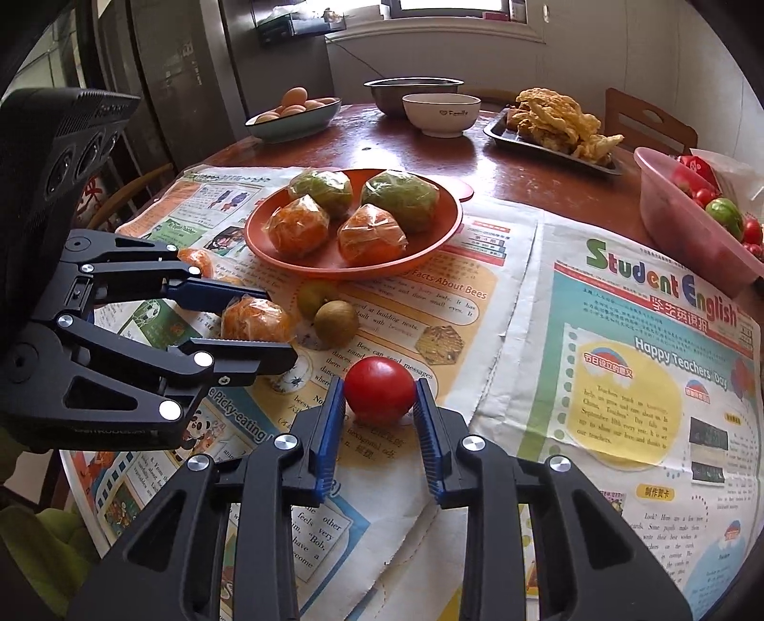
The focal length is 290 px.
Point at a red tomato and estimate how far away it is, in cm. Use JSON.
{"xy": [380, 391], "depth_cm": 10.9}
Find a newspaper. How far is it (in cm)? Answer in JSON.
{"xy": [441, 317], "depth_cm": 15.8}
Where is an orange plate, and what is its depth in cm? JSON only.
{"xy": [449, 223], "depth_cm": 17.9}
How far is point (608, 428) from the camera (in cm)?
10.4
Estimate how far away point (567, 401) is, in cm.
11.7
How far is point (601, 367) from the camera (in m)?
0.124
